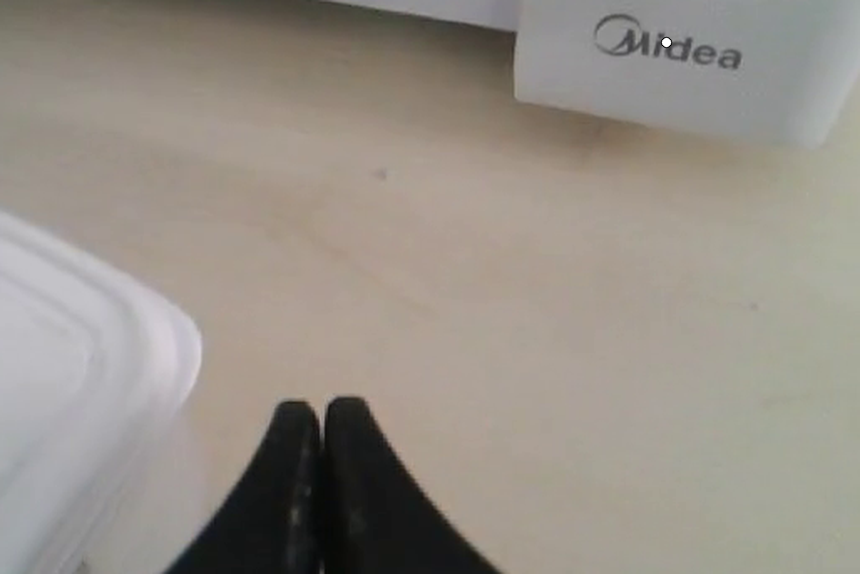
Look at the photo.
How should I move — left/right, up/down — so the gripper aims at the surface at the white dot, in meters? 0.089 metres to the right and 0.045 metres up in the gripper's own frame.
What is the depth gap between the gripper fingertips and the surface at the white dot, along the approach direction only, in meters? I'd say 0.111 metres.
